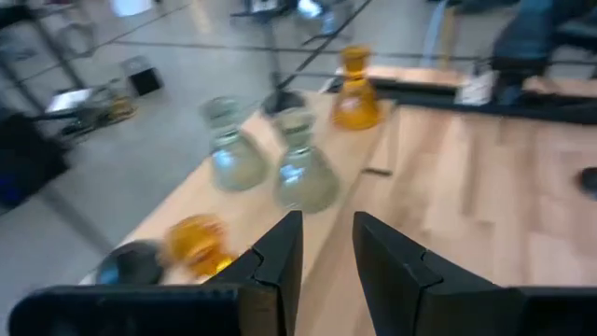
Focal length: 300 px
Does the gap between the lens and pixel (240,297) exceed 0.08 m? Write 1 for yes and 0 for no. 0
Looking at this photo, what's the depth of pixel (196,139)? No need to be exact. Close to 217 cm.
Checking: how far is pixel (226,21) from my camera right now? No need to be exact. About 403 cm from the camera.
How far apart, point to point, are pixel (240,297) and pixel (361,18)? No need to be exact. About 399 cm apart.
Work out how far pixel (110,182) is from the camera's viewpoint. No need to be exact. Looks like 197 cm.
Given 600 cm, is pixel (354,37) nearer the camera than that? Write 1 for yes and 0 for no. 1
